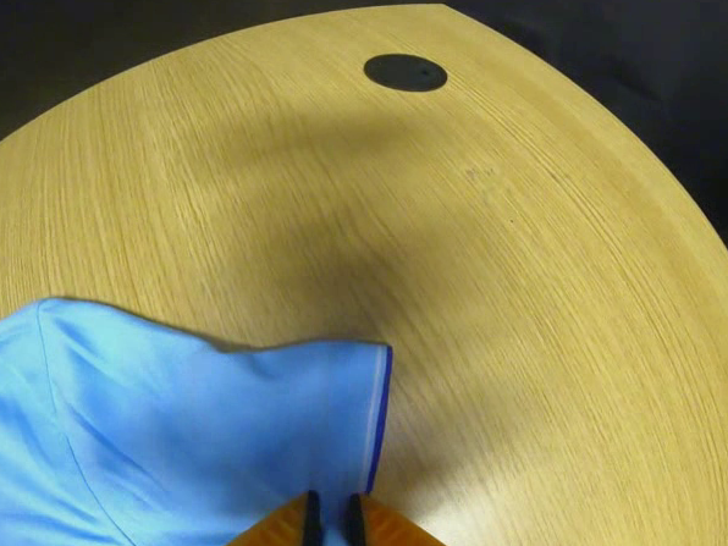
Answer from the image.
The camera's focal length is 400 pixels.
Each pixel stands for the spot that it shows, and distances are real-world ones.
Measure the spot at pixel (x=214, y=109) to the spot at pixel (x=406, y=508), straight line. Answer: Roughly 9.6 inches
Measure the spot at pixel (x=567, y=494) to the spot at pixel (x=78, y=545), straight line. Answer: Roughly 8.4 inches
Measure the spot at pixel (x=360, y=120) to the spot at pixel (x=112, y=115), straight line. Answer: Roughly 6.3 inches
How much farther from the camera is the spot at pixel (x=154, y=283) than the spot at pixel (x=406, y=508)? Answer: Roughly 1.2 inches
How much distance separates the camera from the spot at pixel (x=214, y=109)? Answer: Roughly 7.7 inches
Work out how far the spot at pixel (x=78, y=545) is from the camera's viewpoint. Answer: Roughly 3.6 inches
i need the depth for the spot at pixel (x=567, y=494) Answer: Roughly 4.8 inches
